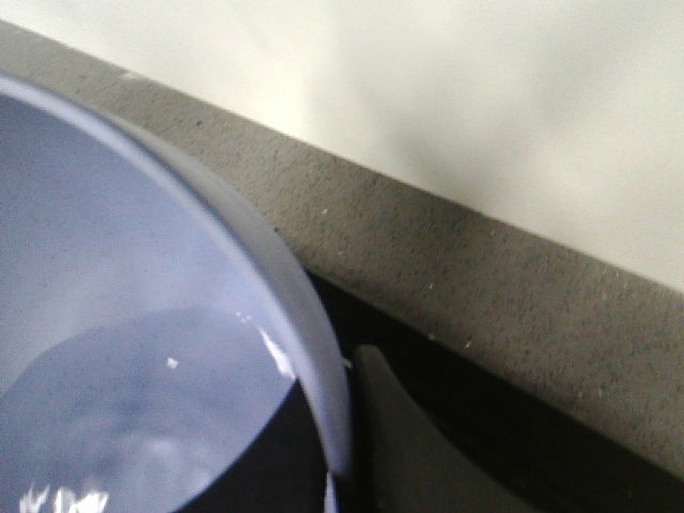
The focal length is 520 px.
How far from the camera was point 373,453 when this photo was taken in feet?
0.25

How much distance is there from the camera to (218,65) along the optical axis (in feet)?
1.47

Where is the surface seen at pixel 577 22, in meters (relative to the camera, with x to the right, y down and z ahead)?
(0.105, -0.101, 0.239)

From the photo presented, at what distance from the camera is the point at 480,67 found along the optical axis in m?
0.29

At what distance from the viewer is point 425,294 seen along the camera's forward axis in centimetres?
36.3

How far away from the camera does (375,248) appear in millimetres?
393

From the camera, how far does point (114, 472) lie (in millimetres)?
146

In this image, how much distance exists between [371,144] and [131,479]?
0.31m

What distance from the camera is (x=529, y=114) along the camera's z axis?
295mm

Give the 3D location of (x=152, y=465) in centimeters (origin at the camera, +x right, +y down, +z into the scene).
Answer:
(-5.3, 6.1, 14.6)

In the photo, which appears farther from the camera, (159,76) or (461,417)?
(159,76)

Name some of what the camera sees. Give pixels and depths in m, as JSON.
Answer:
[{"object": "light blue bowl", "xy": [129, 268], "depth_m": 0.141}]

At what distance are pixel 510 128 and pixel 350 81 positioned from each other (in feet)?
0.38

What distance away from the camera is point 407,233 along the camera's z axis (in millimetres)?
394

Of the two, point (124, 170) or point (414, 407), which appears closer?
point (414, 407)

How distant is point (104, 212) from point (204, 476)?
0.07m

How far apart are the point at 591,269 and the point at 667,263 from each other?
4.3cm

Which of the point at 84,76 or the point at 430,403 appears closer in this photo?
the point at 430,403
